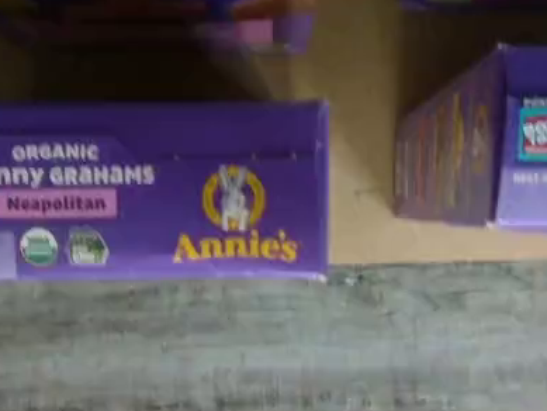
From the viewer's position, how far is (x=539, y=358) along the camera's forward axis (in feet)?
1.568

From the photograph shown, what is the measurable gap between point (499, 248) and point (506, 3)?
0.113 meters

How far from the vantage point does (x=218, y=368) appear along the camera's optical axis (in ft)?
1.583

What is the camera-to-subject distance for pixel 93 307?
0.486 metres

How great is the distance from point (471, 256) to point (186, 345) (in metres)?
0.170

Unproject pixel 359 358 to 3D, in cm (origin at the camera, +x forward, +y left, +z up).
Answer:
(48.0, -4.8, -8.6)

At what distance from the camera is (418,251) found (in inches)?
16.28

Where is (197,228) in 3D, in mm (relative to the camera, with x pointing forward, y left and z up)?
(211, 19, -6)

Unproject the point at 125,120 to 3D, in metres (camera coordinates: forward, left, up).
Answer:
(0.210, 0.037, 0.021)

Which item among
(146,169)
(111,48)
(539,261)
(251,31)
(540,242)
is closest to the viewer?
(146,169)

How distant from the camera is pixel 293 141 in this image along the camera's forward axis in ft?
0.690

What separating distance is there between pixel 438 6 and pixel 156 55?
5.23 inches

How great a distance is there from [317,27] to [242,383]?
0.204 meters

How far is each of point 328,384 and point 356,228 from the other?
113 mm

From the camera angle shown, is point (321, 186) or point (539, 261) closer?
point (321, 186)

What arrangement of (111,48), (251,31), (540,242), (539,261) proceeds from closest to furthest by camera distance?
(251,31), (111,48), (540,242), (539,261)

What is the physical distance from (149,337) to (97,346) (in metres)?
0.031

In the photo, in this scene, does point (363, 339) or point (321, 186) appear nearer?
point (321, 186)

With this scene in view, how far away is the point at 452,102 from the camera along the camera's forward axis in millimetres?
271

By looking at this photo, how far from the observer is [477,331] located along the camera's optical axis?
479 millimetres

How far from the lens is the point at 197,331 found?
48.3cm

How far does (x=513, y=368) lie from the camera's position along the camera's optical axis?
478mm

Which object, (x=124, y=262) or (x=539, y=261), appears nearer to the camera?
(x=124, y=262)
